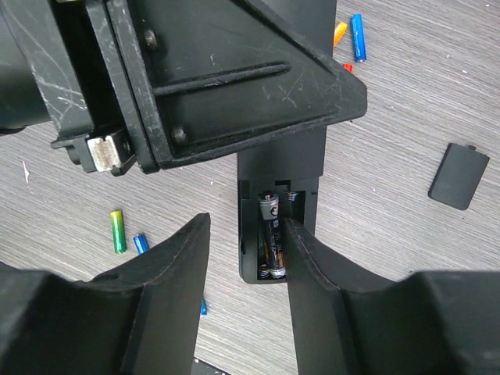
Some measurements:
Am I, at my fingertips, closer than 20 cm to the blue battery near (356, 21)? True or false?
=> false
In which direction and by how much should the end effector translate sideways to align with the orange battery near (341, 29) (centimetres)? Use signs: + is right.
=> +8.6
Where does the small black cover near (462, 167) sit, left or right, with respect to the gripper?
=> right
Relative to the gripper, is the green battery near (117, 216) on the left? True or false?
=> true
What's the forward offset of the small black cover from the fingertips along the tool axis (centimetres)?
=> 11.6
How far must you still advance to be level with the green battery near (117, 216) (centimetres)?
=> 9.2
